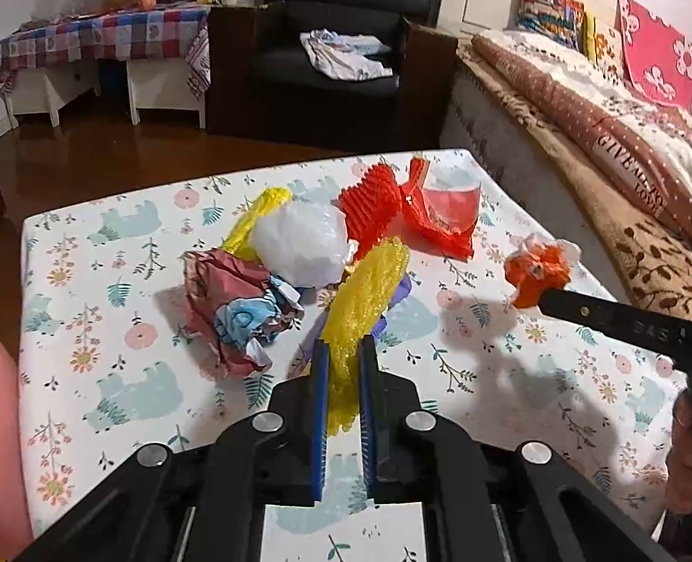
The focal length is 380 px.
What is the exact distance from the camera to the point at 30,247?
0.24 meters

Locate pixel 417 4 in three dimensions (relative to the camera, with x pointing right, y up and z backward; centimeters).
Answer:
(34.1, 128.8, -139.7)

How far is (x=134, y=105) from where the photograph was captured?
4.478 feet

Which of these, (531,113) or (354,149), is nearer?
(531,113)

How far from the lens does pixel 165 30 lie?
1096 mm

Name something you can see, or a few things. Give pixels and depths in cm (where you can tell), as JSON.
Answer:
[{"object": "red plastic bag", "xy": [441, 217], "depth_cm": 36.3}, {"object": "floral tablecloth", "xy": [132, 313], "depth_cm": 23.9}, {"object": "white plastic bag", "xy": [300, 241], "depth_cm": 22.7}, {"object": "checked side table", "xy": [96, 32], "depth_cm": 104.9}, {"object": "red foam net", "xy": [372, 211]}, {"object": "yellow foam net", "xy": [366, 295]}]

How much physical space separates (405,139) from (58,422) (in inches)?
55.41

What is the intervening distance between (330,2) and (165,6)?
75.7 cm

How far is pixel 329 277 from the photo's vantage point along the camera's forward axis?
0.782 ft

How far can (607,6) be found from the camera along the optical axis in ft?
4.13

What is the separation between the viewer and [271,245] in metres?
0.22

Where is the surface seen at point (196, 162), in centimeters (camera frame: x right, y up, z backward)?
(-55.6, 43.4, -127.1)

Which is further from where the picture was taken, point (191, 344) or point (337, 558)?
point (191, 344)

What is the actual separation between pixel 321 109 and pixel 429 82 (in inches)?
16.25

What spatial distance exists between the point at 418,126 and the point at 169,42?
104.4 cm

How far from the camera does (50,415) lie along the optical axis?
16.8cm

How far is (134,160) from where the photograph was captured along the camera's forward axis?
123.4cm

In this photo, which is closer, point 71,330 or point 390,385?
point 390,385
